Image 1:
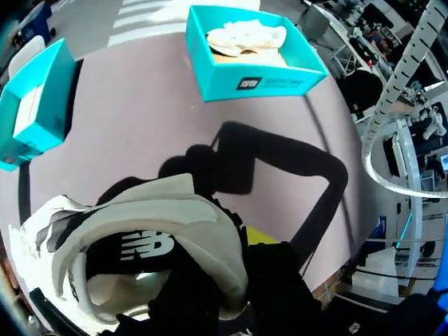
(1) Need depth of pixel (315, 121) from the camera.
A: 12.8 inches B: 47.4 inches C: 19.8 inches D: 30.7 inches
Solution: C
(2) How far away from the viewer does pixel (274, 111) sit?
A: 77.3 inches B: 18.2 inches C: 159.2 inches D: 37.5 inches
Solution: B
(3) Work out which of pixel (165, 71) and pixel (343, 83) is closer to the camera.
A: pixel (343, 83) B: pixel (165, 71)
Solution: B
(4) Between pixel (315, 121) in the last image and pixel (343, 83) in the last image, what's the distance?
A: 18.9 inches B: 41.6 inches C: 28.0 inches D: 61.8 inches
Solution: B
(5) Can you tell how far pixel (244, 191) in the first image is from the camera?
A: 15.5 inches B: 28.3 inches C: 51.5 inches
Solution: A
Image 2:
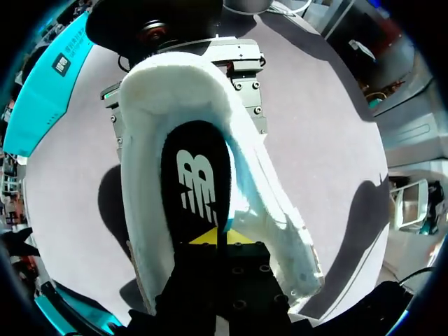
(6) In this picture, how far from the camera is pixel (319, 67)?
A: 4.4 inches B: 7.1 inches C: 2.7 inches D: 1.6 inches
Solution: B
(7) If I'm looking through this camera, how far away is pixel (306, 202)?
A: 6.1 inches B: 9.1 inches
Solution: A
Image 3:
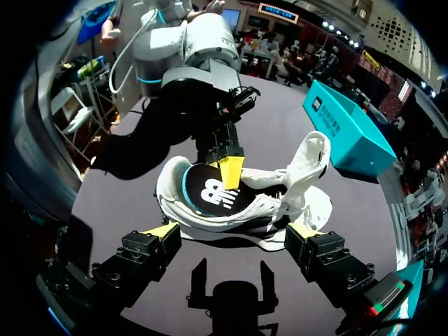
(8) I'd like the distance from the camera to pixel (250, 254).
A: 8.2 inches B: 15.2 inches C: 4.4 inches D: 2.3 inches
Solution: A
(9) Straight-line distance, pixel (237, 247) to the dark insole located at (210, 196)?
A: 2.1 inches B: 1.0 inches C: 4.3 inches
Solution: C
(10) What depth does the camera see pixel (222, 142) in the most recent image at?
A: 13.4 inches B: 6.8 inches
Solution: B
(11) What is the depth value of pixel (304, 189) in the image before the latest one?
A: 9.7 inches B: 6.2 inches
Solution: B
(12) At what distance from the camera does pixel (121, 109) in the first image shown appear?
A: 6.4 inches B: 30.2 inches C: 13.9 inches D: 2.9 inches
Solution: C
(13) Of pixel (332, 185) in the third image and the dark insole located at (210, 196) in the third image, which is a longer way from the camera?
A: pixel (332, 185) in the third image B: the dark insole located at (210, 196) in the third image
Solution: A
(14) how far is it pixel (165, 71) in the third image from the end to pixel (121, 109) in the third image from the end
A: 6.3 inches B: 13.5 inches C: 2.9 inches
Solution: A
